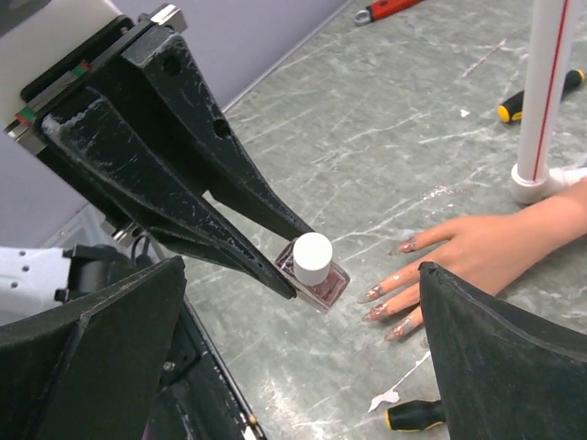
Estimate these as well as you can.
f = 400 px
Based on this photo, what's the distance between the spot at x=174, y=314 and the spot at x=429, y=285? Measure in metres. 0.089m
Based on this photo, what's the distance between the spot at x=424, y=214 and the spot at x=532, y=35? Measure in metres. 0.241m
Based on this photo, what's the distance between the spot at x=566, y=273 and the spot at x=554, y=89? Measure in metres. 0.194m
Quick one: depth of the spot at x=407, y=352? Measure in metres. 0.400m
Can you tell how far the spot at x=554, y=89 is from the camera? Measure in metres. 0.272m
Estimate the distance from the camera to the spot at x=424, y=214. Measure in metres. 0.462m
